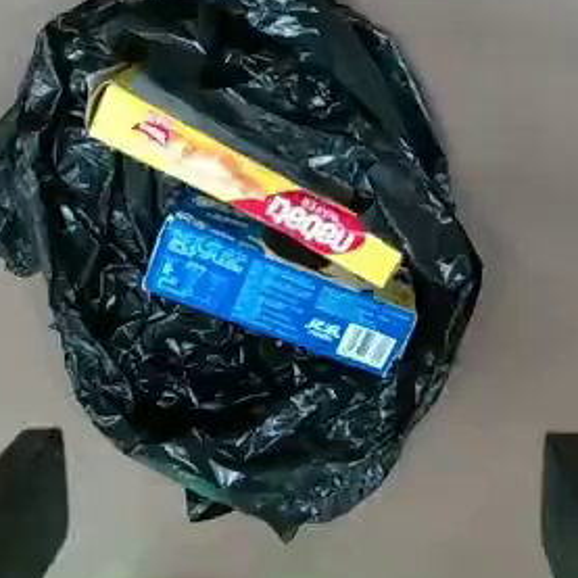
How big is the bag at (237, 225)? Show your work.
Physical size ≈ 36.3 cm
Edge pixels: (42, 30), (424, 412)
Apparent size = √((424 - 42)² + (412 - 30)²) = 540 px
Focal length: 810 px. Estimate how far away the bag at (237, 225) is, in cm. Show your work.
Depth = focal length · physical size / apparent size = 810 · 36.3 / 540 = 54.4 cm
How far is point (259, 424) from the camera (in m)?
0.570
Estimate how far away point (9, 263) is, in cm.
58.0
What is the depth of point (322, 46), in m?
0.471
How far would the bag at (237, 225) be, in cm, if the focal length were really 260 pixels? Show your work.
Depth = focal length · physical size / apparent size = 260 · 36.3 / 540 = 17.5 cm
